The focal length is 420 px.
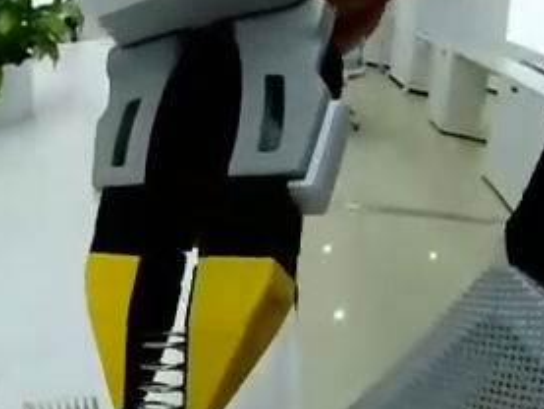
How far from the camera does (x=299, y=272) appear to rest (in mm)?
1694

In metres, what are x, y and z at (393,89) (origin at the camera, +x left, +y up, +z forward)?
(-1.503, 1.367, 4.724)

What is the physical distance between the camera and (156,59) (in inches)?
5.37

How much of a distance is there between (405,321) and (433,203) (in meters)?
1.041

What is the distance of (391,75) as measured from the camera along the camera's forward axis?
16.222 ft

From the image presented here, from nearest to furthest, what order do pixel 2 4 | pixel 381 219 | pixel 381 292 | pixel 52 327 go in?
1. pixel 52 327
2. pixel 2 4
3. pixel 381 292
4. pixel 381 219

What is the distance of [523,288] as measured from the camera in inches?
6.15

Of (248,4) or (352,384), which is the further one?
(352,384)

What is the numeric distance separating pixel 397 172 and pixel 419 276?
41.24 inches

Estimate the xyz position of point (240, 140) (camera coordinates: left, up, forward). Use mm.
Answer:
(8, 18, 116)

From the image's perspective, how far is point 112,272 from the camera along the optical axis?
111 mm

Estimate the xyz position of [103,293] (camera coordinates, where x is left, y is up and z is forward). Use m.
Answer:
(0.048, -0.025, 0.109)

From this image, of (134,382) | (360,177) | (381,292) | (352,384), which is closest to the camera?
(134,382)

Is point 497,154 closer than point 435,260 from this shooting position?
No

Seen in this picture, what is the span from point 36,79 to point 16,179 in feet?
2.375

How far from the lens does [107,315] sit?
0.349ft

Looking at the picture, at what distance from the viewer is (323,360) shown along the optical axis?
130.7 cm

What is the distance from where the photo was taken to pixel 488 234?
2.124m

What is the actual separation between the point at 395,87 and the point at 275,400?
5.088m

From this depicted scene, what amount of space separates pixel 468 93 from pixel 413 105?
96.8 centimetres

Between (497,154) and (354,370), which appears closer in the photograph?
(354,370)

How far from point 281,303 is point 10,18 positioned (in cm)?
73.8

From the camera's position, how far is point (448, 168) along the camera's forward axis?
9.306 feet
